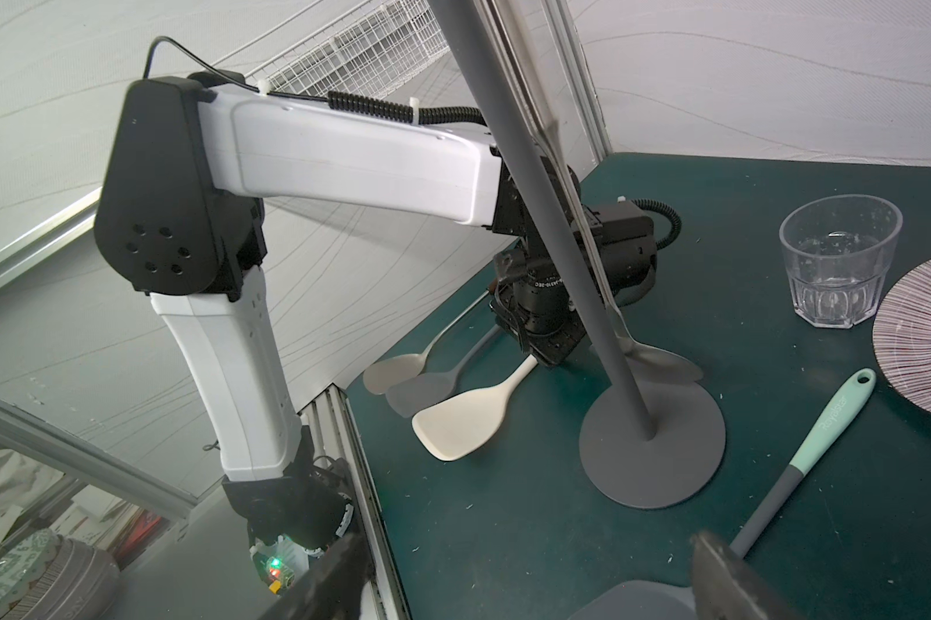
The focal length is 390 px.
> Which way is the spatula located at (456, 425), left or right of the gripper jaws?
From the hand's current position, the spatula located at (456, 425) is to the left.
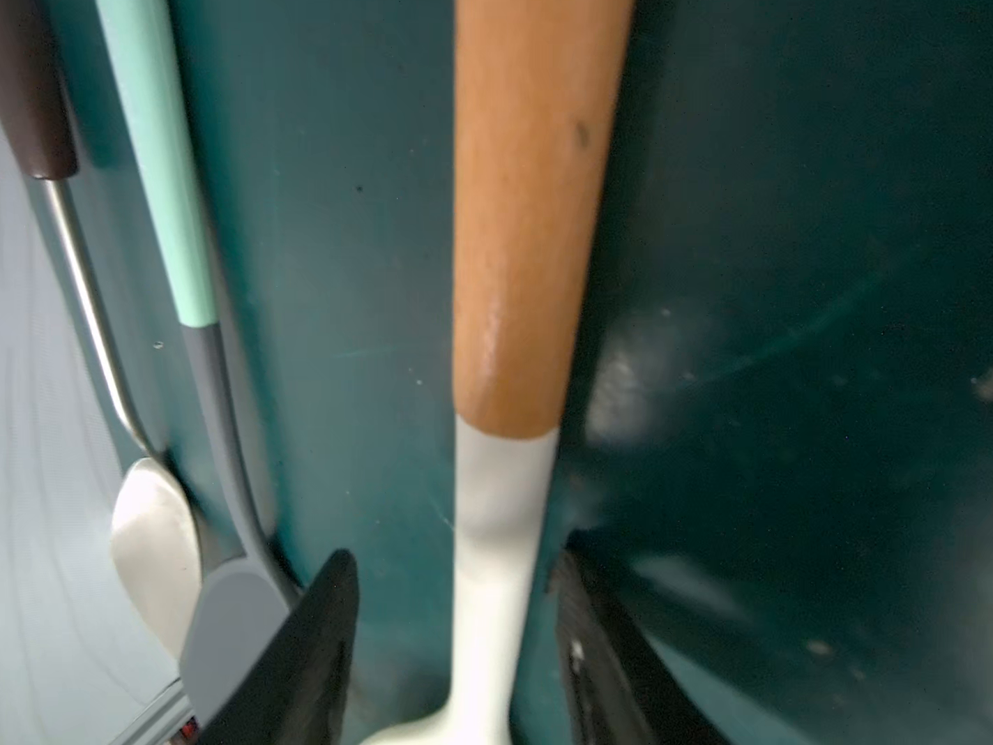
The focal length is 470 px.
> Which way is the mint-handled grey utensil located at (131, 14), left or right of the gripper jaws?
From the hand's current position, the mint-handled grey utensil located at (131, 14) is to the left.
